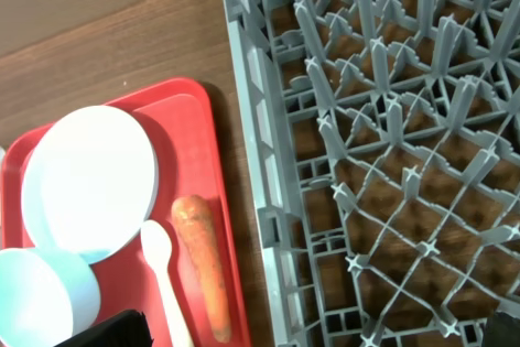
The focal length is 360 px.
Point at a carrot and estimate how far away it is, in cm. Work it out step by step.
Position in the image: (191, 210)
Edge pixels: (184, 197), (231, 324)
Apparent span = sqrt((231 - 184)^2 + (324 - 197)^2) = 135 px
Actual span ≈ 13.1 cm
Depth = focal length * actual span / apparent span = 360 * 13.1 / 135 = 34.9 cm
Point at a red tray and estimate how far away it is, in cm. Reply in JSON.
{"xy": [169, 106], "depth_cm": 41.4}
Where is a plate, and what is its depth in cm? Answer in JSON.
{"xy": [90, 176], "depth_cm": 42.1}
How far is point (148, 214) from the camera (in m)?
0.39
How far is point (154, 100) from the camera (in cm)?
41.8
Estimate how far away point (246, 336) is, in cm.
33.3
